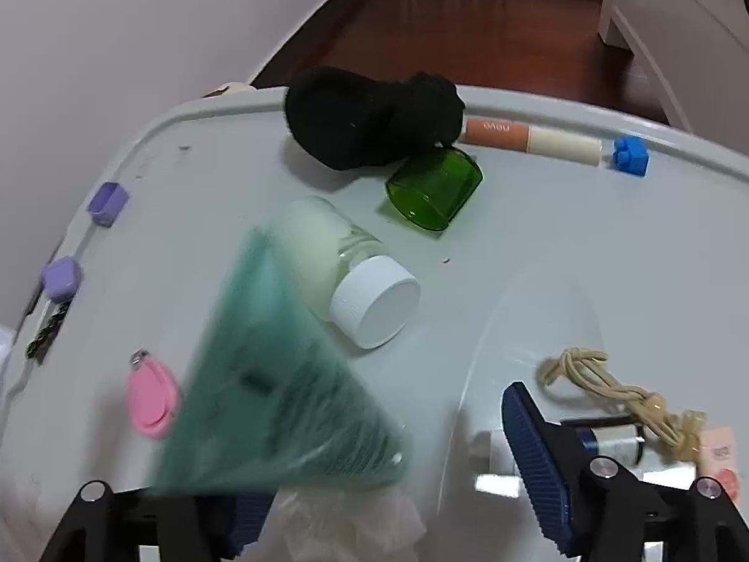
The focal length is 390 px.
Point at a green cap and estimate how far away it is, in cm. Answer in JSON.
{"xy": [433, 190], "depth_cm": 18.5}
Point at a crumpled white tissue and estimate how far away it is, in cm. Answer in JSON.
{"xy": [361, 547], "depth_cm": 12.9}
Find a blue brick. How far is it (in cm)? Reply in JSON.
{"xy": [629, 156], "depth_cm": 19.3}
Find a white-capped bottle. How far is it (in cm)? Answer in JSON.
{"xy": [335, 265], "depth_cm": 15.7}
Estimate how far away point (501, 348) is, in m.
0.167
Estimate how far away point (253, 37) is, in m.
0.774
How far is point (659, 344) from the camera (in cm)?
15.5
